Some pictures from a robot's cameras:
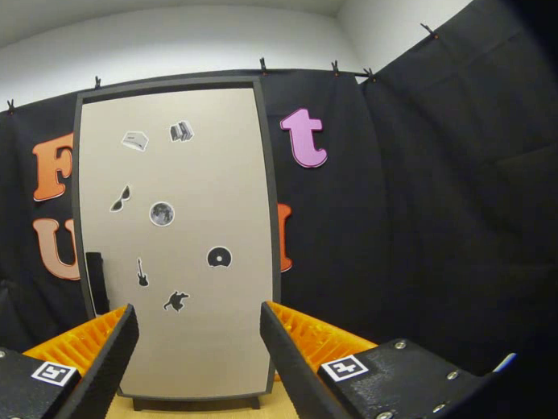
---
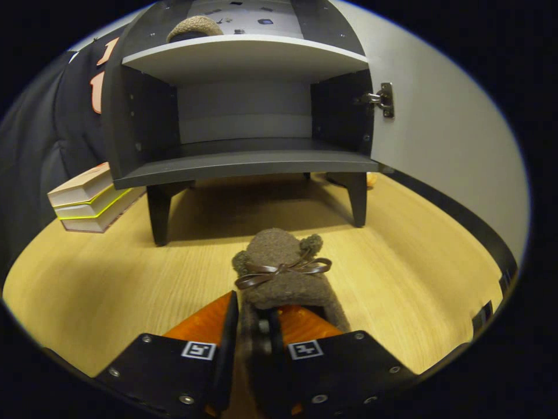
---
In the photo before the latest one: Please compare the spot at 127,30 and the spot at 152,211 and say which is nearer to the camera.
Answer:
The spot at 152,211
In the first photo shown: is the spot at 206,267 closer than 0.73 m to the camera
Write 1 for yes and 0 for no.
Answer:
1
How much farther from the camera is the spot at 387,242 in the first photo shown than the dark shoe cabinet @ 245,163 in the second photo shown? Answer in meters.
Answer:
0.828 m
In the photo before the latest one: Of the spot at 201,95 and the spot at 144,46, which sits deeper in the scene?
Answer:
The spot at 144,46
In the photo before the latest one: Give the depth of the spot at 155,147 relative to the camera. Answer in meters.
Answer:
0.311 m
